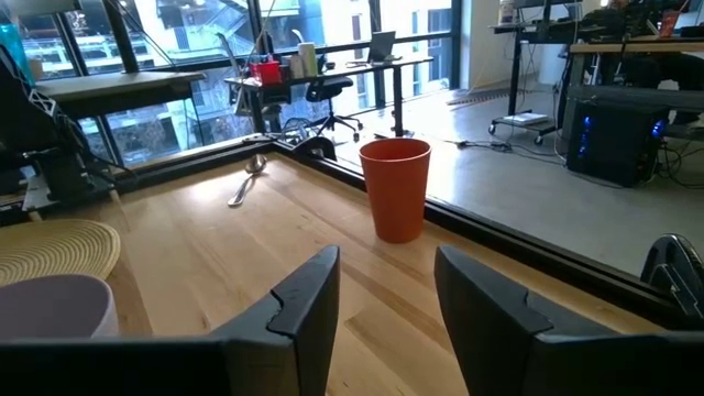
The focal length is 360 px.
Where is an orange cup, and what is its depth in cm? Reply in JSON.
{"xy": [397, 169], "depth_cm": 36.1}
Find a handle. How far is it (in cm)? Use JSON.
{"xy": [238, 199], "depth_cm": 56.1}
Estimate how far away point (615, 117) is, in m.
2.246
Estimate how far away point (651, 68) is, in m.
2.307
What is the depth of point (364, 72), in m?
2.697
